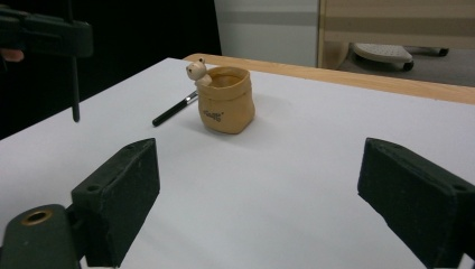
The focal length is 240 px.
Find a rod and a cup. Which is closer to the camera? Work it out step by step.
Rod: at (75, 96), depth: about 22.2 cm
Cup: at (226, 101), depth: about 32.3 cm
Compare the depths: 22.2 < 32.3
Closer to the camera: rod
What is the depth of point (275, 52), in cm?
159.2
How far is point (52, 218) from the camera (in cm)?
5.8
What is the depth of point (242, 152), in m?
0.322
